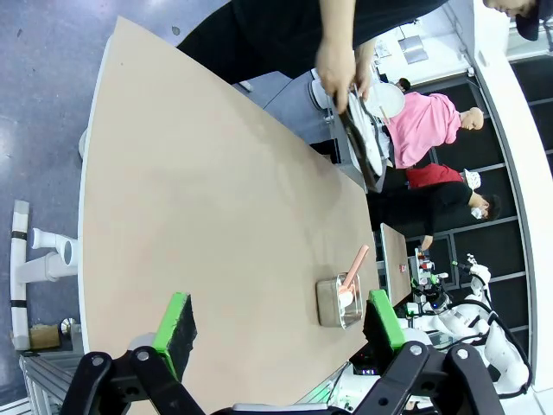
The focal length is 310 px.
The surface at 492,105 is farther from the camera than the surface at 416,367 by two hundred eighty-two centimetres.
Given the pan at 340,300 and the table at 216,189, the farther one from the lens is the pan.
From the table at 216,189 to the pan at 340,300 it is thirty-seven centimetres.
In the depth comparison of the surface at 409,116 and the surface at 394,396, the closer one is the surface at 394,396.
